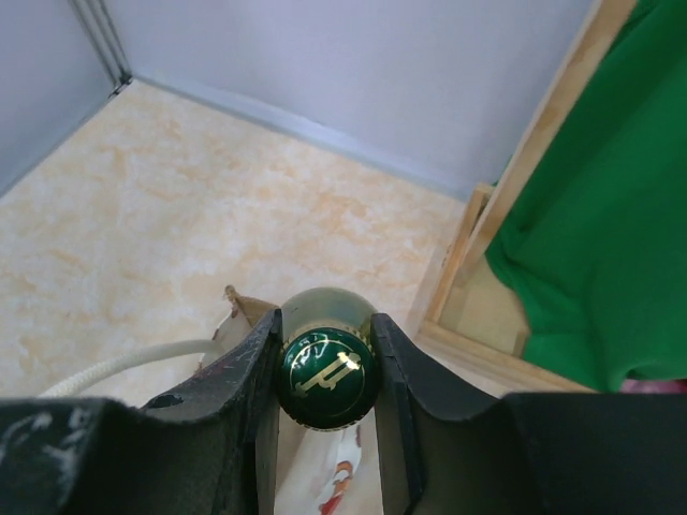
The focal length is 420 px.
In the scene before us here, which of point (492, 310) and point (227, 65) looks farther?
point (227, 65)

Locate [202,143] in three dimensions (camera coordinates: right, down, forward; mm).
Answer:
(-222, -185, 659)

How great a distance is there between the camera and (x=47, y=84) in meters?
0.662

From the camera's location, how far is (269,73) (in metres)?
0.639

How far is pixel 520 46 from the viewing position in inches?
17.89

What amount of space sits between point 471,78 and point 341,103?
197 millimetres

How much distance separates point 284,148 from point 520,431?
26.05 inches

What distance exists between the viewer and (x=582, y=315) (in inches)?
19.22

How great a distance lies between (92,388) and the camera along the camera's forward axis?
0.468m

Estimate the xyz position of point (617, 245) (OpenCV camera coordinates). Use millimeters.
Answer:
(249, -14, 377)

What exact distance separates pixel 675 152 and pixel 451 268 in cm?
24.5

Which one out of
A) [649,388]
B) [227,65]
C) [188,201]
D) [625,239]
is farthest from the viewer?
[227,65]

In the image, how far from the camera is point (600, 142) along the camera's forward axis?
14.03 inches

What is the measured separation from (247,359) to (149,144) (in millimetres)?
658

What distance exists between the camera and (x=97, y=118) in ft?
2.230

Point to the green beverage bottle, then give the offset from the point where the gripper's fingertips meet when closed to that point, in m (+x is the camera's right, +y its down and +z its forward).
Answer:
(325, 378), offset (0.000, 0.004, -0.062)

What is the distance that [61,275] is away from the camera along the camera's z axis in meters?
0.536

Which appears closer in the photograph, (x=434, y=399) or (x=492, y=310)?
(x=434, y=399)
